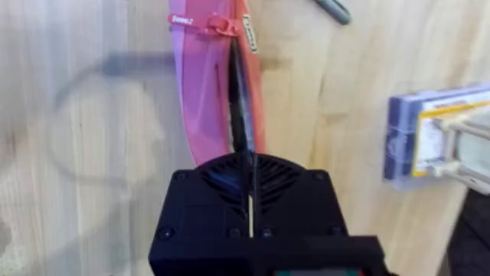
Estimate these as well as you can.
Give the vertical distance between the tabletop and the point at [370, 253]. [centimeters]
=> Around 26.9 cm.
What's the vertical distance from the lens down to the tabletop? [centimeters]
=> Around 32.1 cm.
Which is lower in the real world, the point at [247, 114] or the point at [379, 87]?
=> The point at [379, 87].
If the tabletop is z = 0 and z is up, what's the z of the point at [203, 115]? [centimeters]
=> Around 8.7 cm.
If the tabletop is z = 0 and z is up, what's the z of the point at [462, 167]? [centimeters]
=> Around 5.9 cm.
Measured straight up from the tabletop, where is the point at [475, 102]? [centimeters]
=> Around 3.6 cm.
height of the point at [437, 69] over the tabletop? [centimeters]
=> Around 0.0 cm.
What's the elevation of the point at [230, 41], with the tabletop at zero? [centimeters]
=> Around 9.2 cm.
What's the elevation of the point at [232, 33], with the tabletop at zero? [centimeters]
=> Around 9.4 cm.
